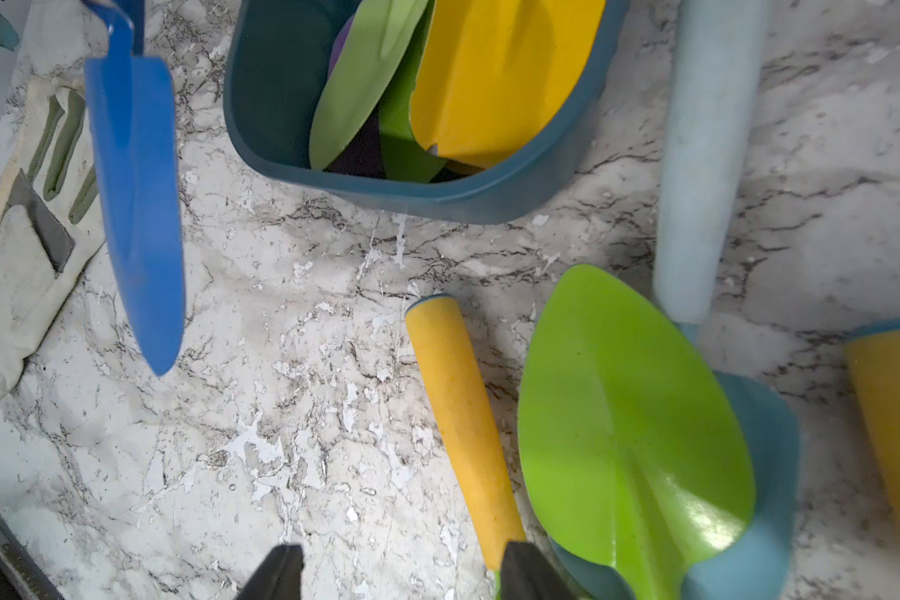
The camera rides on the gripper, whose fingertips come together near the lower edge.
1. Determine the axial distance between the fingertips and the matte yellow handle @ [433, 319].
Approximately 4.1 inches.
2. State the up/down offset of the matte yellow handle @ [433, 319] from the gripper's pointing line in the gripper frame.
The matte yellow handle @ [433, 319] is 0.3 inches up.
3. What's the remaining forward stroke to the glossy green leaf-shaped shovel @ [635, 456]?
About 2.2 inches.
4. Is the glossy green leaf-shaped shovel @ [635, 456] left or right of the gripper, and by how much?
For the glossy green leaf-shaped shovel @ [635, 456]: 3.4 inches to the right.
